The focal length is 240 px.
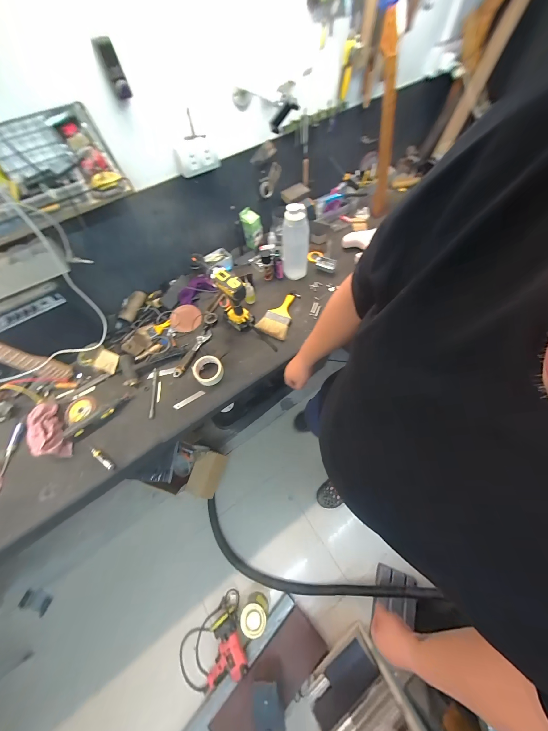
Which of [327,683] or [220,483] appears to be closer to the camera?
[327,683]

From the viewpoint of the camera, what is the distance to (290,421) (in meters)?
1.52

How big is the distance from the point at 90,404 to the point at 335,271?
1015 millimetres

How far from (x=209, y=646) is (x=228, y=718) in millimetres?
221

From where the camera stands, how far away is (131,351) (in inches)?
32.46

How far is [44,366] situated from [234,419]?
691 millimetres

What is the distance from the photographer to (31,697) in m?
1.01

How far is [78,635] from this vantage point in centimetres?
117.0

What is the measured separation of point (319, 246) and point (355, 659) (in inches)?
59.24

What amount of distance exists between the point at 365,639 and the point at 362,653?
1.030 ft

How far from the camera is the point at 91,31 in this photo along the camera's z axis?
44.9 cm

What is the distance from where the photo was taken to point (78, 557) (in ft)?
4.27

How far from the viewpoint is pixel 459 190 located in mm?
186

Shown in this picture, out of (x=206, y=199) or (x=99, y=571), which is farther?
(x=99, y=571)

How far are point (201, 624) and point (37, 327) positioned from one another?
139.0 centimetres

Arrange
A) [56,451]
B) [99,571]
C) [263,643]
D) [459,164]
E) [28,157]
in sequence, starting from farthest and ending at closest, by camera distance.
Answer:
1. [99,571]
2. [263,643]
3. [56,451]
4. [28,157]
5. [459,164]

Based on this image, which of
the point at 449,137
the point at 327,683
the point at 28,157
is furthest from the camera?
the point at 449,137

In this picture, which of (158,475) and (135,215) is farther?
(158,475)

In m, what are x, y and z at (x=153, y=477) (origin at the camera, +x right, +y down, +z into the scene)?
(-0.560, 0.517, 1.107)

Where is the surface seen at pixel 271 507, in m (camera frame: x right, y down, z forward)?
(-0.016, 0.768, 1.295)

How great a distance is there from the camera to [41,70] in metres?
0.56

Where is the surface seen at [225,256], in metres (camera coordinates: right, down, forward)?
(-0.206, -0.458, 1.006)

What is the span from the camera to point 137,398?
78.4cm
